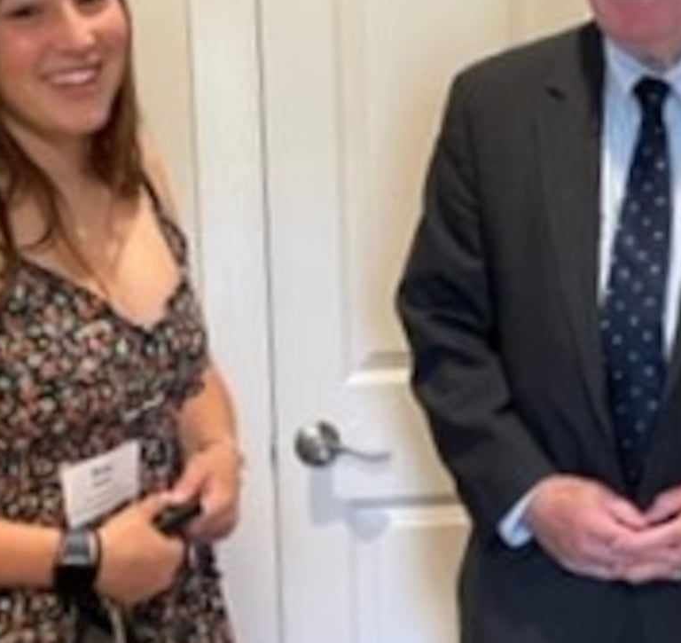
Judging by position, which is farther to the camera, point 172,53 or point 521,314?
point 172,53

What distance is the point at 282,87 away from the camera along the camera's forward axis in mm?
2302

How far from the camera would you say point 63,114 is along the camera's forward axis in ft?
5.20

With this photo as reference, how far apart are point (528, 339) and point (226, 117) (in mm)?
691

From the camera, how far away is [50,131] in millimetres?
1610

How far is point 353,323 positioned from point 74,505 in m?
0.86

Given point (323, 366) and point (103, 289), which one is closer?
point (103, 289)

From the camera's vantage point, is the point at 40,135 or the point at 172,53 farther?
the point at 172,53

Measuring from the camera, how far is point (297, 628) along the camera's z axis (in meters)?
2.42

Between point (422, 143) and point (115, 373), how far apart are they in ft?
2.94

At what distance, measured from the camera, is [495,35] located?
2.34m

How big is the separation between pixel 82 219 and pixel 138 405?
0.66 feet

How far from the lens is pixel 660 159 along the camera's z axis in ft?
5.87

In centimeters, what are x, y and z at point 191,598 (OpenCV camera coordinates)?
(-16, 30, 171)

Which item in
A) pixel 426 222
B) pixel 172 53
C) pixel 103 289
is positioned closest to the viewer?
pixel 103 289

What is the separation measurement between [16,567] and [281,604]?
3.01 ft

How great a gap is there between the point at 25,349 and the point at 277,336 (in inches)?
33.2

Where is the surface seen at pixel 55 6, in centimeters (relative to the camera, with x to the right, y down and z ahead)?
(-28, -31, 155)

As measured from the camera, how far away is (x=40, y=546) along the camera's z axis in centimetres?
154

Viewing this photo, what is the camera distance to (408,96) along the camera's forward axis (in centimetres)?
234

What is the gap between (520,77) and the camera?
1.87 m

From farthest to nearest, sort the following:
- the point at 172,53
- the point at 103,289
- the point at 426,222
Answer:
the point at 172,53
the point at 426,222
the point at 103,289

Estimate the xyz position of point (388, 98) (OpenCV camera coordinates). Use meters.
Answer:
(0.07, -0.32, 2.33)
